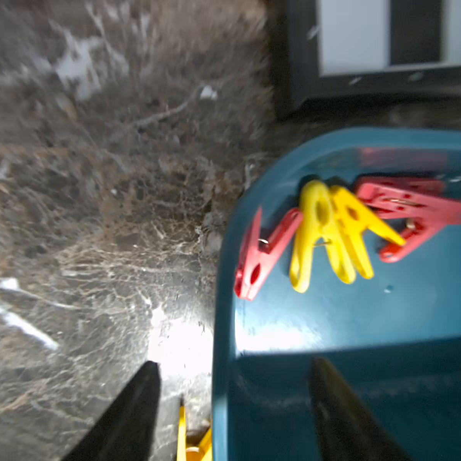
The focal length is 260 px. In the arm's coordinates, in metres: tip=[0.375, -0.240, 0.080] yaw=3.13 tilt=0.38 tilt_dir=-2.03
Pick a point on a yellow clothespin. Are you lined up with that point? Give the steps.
Yellow clothespin: pixel (357, 218)
Going straight down, the gripper lands at: (231, 370)
Error right in the picture ≈ 0.080 m
Error up in the picture ≈ 0.046 m
Picture right, in the arm's axes = (cos(yaw), sin(yaw)) = (cos(3.13), sin(3.13)) = (-1.000, 0.012)
Picture up, in the arm's axes = (-sin(yaw), cos(yaw)) = (-0.012, -1.000)
Move = error right · picture right + error up · picture up = 0.080 · (-1.000, 0.012) + 0.046 · (-0.012, -1.000) = (-0.081, -0.045) m
Target = tip + move = (0.375, -0.240) + (-0.081, -0.045) = (0.294, -0.285) m
Distance to move = √((-0.081)² + (-0.045)²) = 0.093 m
Lined up (within 0.02 m)? 0.093 ≥ 0.02, so no
